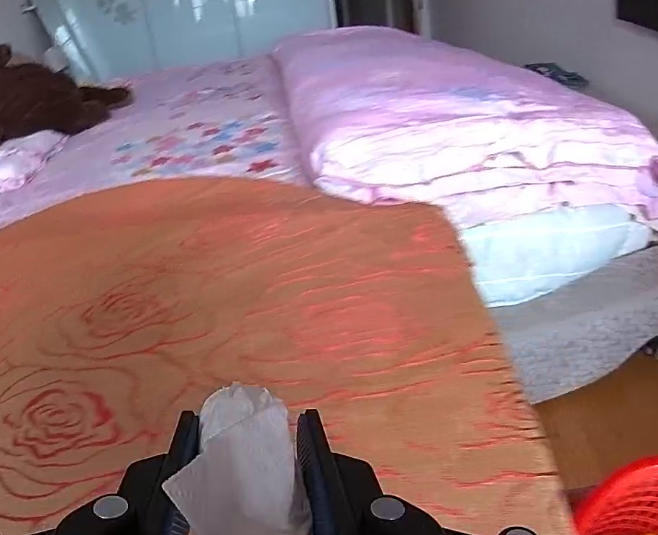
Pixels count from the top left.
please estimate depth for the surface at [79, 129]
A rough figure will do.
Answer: Roughly 130 centimetres
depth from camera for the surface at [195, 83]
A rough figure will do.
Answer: Roughly 173 centimetres
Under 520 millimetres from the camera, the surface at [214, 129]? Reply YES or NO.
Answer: NO
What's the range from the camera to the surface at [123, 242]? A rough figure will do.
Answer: Roughly 37 centimetres
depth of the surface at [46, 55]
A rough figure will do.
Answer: Roughly 212 centimetres
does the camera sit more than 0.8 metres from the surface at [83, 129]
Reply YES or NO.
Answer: YES
